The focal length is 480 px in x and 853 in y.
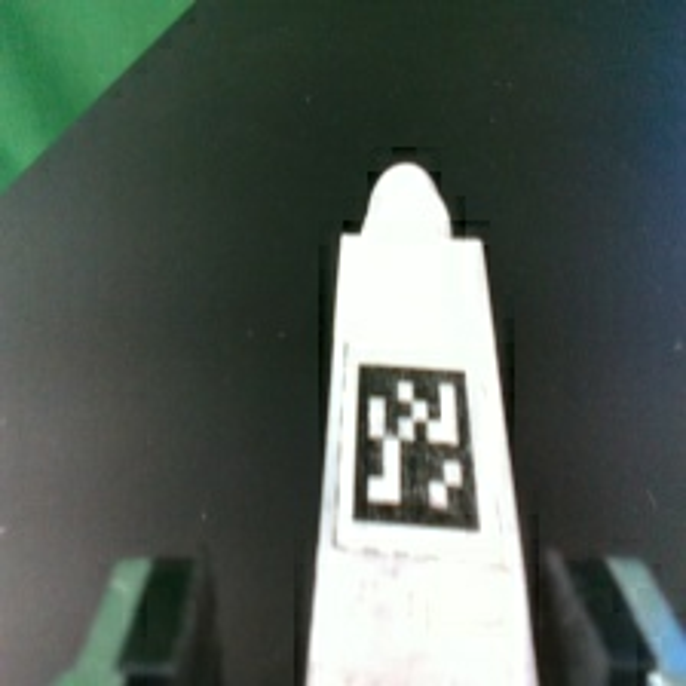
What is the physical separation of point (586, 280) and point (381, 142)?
7.8 cm

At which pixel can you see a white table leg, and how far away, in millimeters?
[414, 430], 83 millimeters

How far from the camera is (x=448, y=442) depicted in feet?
0.268

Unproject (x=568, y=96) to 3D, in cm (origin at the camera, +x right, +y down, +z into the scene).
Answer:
(9.0, -5.5, 19.8)

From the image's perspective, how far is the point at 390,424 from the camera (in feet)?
0.275

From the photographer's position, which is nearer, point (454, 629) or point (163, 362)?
point (454, 629)

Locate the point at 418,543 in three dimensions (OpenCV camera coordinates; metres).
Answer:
(0.011, 0.018, 0.073)

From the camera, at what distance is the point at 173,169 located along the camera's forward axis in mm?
180

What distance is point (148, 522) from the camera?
0.372ft

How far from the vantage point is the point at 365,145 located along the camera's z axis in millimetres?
184

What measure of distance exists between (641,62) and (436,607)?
20.3cm

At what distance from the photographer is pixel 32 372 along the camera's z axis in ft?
0.444

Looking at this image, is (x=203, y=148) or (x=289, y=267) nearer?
(x=289, y=267)

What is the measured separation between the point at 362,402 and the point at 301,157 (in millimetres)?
108

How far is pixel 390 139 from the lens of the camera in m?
0.186

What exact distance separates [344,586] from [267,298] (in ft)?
0.276

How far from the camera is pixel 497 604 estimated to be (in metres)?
0.069
